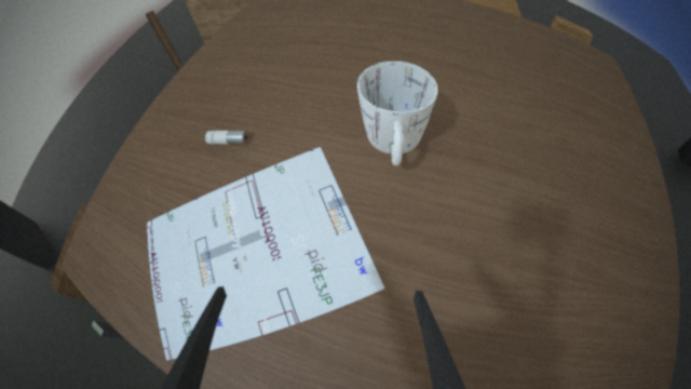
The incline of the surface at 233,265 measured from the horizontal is 0°.
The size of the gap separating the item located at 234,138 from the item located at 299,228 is 6 centimetres.
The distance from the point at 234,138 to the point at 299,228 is 17 centimetres.
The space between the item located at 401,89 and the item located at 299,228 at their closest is 7 centimetres.
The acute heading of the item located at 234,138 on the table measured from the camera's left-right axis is 8°.
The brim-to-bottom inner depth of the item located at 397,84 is 9 centimetres.
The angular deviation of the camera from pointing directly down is 28°.
